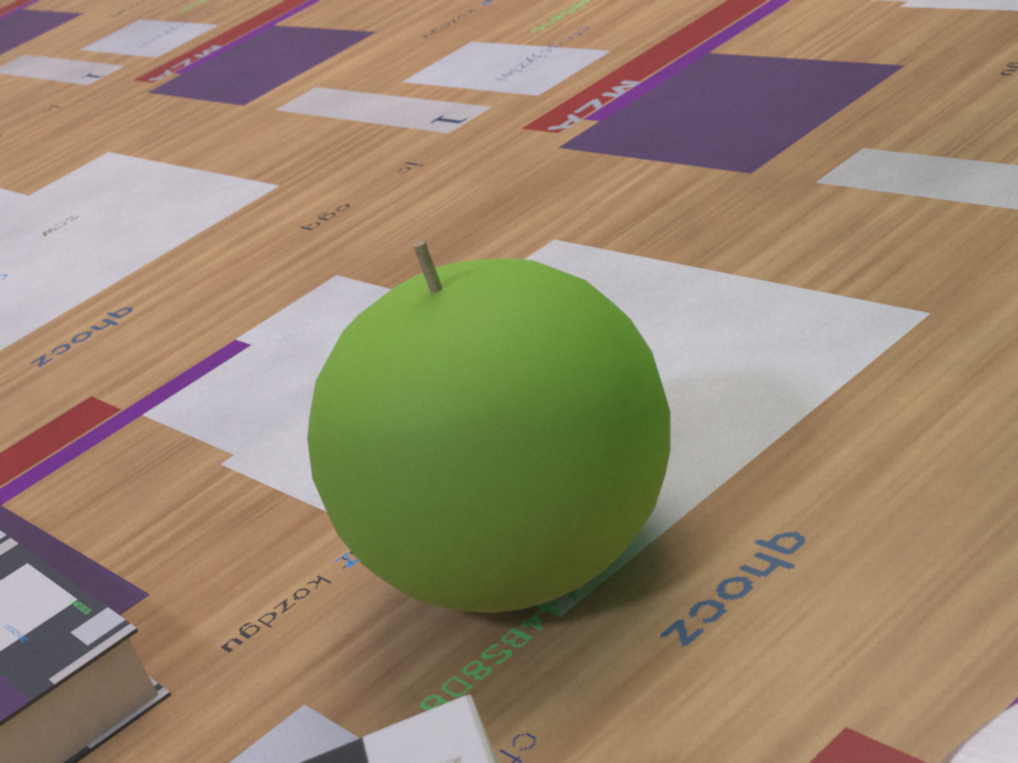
How far does pixel 852,86 lie from the point of view of this shot (centimeters)? A rough figure will do.
53 centimetres
Who's farther from the camera here, pixel 953,365 or pixel 515,593?
pixel 953,365
Camera-to-pixel 73,710 range (centimeters)? A rough figure will do.
35 centimetres
Can you measure pixel 578,516 to pixel 515,593 (centimeters)? A rough figure will do.
2 centimetres
Between pixel 568,492 and pixel 51,544, which is nearer the lens?
pixel 568,492
What's the camera's distance to pixel 578,516 (centimeters)? A rough figure will do.
32 centimetres
